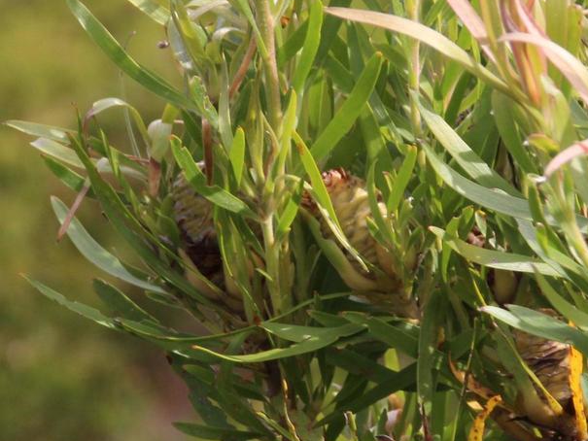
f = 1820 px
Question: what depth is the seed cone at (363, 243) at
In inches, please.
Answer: 17 inches.

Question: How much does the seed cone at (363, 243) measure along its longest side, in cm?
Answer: 4 centimetres.

